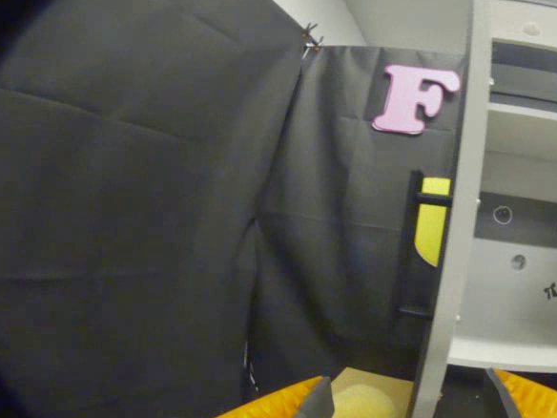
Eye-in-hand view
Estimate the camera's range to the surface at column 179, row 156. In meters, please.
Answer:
The depth is 0.83 meters.
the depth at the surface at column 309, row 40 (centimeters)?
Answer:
It's roughly 121 centimeters from the lens.
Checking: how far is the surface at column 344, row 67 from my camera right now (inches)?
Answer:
About 43 inches from the camera.
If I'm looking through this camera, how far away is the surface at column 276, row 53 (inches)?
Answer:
I'd say 42 inches.
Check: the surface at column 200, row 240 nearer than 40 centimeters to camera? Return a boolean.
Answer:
false
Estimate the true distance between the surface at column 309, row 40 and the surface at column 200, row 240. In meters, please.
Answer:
roughly 1.06 meters
